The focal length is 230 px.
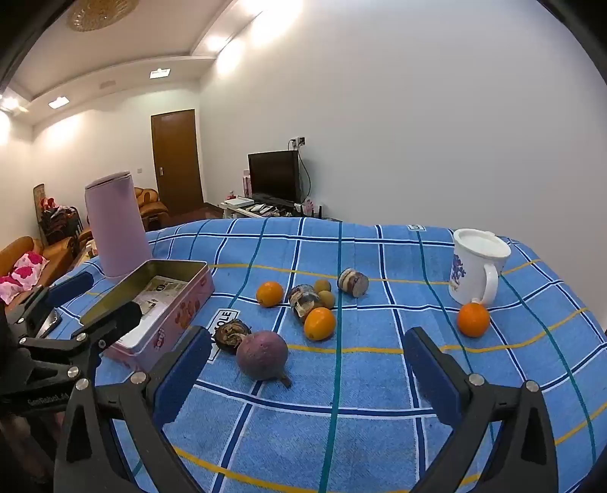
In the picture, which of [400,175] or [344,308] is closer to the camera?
[344,308]

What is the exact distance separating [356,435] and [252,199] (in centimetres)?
243.3

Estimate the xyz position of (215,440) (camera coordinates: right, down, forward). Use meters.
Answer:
(-0.077, 0.151, 0.142)

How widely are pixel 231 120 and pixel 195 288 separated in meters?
3.027

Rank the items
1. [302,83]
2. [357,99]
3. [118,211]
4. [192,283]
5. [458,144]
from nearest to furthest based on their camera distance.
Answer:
[192,283]
[118,211]
[458,144]
[357,99]
[302,83]

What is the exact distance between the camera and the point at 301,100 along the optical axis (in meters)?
1.576

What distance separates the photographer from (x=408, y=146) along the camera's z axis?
111.6 centimetres

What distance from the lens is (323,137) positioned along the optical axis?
5.126ft

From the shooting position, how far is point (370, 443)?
0.141 m

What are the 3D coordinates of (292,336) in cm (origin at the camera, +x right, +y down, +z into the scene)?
(-1.7, 8.9, 26.5)

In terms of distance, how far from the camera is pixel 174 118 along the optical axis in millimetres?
3192

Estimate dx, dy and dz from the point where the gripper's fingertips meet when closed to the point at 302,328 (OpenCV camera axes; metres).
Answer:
(-0.006, 0.047, 0.151)

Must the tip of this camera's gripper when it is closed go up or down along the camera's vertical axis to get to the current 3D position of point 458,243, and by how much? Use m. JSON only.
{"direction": "up", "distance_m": 0.062}

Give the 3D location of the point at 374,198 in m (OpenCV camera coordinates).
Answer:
(0.441, -0.411, 1.428)

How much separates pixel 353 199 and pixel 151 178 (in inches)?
148.31

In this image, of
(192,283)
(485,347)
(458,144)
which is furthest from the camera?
(458,144)

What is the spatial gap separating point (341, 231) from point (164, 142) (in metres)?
4.417

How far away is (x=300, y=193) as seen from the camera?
1.839 m

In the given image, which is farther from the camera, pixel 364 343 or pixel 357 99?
pixel 357 99

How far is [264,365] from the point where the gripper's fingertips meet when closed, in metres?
0.092

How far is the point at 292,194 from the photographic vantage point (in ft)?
6.128

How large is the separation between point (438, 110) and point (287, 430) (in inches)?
54.50

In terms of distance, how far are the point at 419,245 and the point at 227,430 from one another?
400mm

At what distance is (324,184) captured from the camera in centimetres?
172.9

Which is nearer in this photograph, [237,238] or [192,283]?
[192,283]

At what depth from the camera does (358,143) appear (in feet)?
4.481

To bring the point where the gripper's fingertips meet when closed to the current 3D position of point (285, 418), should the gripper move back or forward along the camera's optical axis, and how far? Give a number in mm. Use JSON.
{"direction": "forward", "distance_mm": 40}
